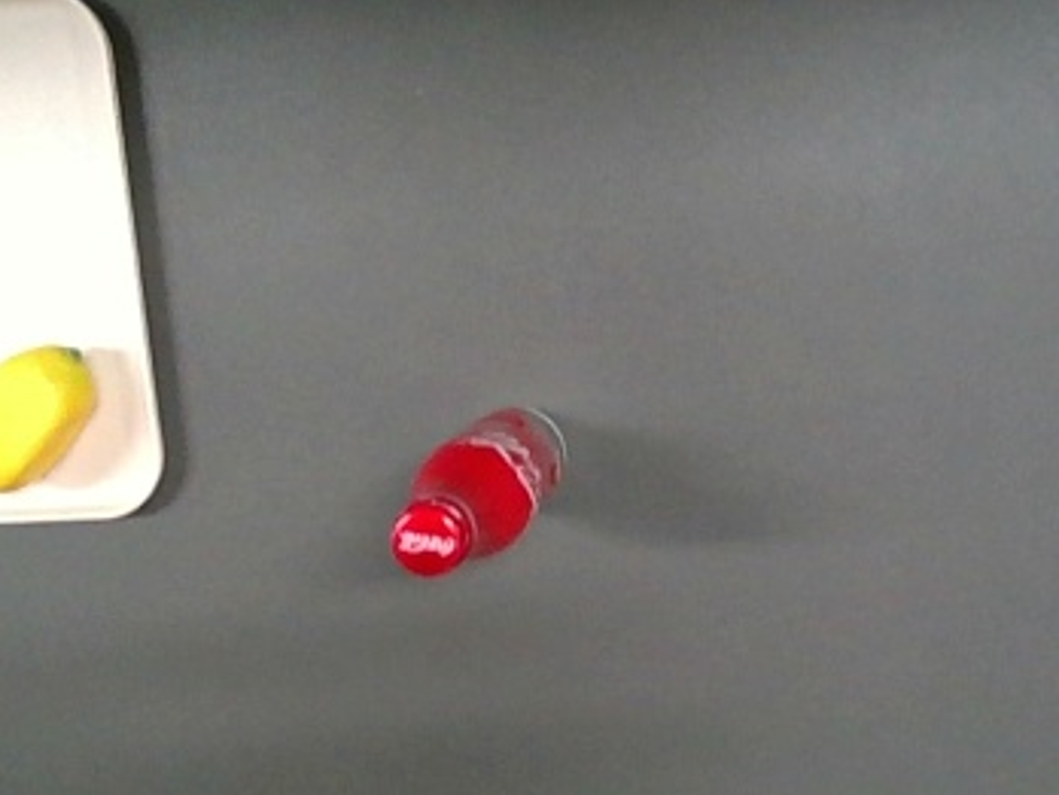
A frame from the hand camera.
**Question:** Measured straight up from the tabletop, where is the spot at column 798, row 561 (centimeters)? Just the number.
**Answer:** 0.0

